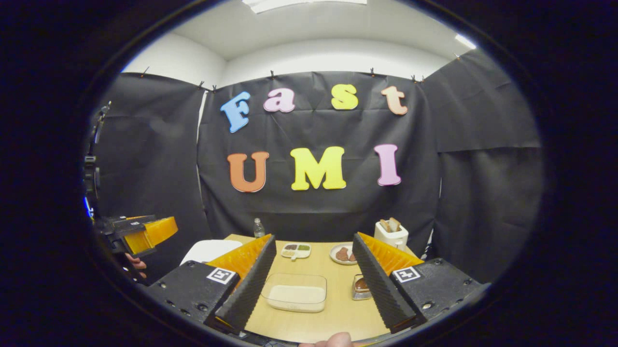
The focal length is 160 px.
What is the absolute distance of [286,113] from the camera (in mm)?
1025

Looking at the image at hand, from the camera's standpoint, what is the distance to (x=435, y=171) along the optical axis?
90.8cm

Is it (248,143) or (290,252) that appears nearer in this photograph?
(290,252)

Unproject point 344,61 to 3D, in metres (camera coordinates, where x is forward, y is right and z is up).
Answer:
(1.111, 0.340, 1.300)

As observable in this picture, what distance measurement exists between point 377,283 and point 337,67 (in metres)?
1.65

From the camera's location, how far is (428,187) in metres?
0.92

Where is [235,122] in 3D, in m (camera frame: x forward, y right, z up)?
(0.991, -0.557, 0.459)

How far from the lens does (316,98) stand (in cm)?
101.7

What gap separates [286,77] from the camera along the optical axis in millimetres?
1011

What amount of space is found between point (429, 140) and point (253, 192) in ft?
4.61

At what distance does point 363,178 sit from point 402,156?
1.134ft

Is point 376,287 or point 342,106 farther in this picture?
point 342,106

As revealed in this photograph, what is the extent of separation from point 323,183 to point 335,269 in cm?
61.1

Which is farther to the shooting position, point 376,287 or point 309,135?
point 309,135

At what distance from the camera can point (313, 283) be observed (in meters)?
0.50

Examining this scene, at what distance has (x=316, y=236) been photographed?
1002 mm

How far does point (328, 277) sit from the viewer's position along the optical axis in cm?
53.5

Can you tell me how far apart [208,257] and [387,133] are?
4.334ft

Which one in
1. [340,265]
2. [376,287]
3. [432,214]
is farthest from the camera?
[432,214]

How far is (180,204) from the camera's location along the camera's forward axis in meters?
0.82

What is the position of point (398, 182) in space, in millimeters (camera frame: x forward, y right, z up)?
(958, 608, -48)

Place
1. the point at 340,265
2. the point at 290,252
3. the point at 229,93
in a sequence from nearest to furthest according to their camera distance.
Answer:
1. the point at 340,265
2. the point at 290,252
3. the point at 229,93

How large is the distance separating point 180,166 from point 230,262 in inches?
45.68
